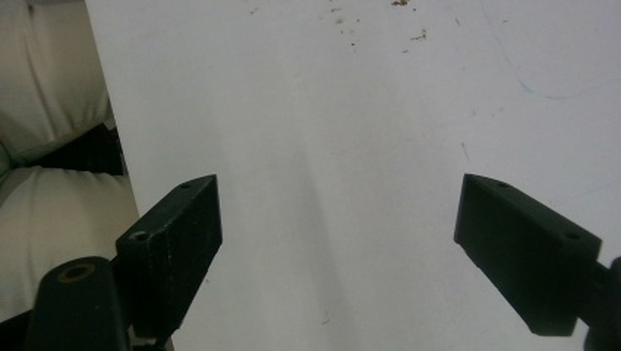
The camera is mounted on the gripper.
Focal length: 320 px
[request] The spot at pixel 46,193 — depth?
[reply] 0.339m
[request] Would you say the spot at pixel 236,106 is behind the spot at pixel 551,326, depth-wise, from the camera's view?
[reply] Yes
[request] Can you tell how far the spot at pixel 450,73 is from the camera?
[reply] 0.247m
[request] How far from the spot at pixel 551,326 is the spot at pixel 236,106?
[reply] 0.214m
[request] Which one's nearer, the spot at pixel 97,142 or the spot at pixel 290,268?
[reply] The spot at pixel 290,268
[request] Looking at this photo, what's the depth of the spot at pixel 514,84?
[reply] 0.248m
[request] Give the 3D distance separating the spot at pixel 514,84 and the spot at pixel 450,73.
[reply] 0.052m
